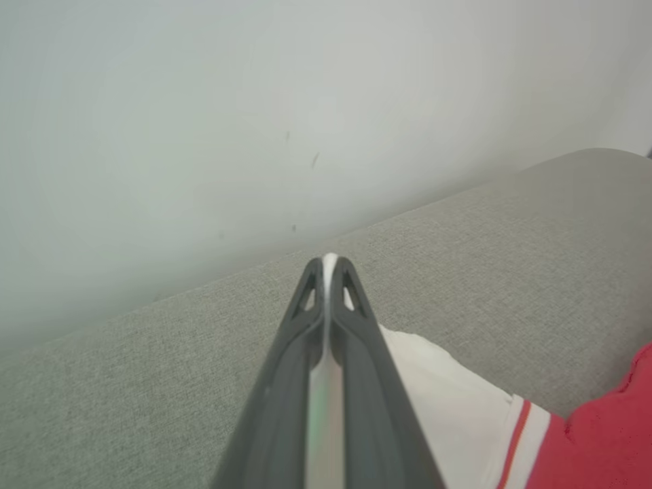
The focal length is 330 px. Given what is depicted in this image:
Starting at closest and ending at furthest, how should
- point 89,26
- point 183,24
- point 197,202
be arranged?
point 89,26 → point 183,24 → point 197,202

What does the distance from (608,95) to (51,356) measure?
91.1 centimetres

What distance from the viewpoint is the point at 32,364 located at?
190mm

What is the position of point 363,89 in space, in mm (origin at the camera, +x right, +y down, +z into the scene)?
(41, -166, 359)

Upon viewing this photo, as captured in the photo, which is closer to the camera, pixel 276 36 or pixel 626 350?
pixel 626 350

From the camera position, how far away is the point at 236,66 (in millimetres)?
283

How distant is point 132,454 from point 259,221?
0.266m

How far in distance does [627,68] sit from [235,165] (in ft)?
2.491

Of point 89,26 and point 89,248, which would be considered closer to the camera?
point 89,26

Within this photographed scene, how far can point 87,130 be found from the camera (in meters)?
0.252

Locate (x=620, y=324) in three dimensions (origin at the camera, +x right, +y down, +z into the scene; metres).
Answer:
(0.233, 0.063, 0.250)

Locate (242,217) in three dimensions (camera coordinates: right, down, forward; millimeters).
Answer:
(-92, -30, 368)

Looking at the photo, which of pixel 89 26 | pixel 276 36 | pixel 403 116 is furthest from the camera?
pixel 403 116

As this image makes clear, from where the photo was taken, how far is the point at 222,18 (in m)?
0.259

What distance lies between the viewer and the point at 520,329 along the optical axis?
0.776 feet

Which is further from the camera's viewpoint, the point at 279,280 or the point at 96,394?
the point at 279,280

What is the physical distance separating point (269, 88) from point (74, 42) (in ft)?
0.487

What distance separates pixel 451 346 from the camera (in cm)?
21.9

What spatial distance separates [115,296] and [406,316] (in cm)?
29.8

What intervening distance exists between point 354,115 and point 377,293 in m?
0.215

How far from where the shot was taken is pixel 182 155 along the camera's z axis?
0.981 feet

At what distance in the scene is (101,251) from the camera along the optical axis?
30.7cm

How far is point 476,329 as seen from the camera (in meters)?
0.234
